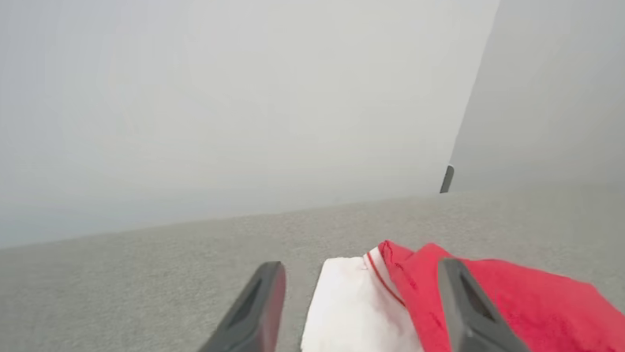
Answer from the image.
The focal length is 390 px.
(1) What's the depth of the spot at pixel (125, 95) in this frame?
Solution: 536 millimeters.
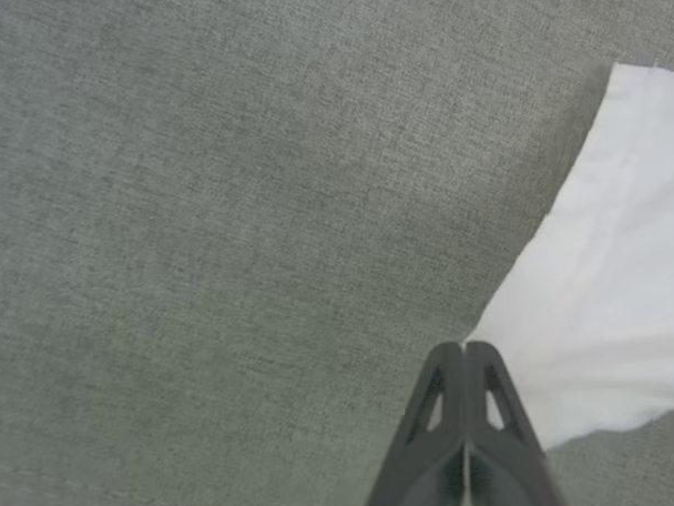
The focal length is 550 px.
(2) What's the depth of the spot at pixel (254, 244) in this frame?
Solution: 168 millimeters.
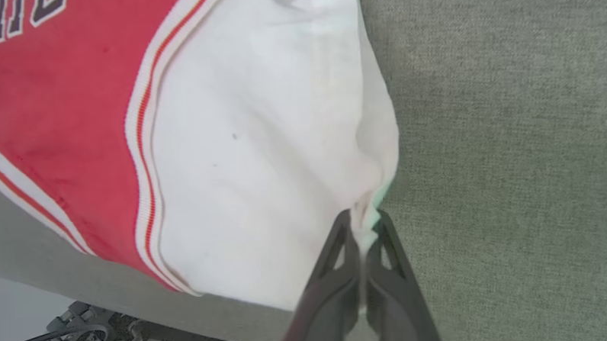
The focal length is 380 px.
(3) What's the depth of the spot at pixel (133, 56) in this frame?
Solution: 176 millimeters.
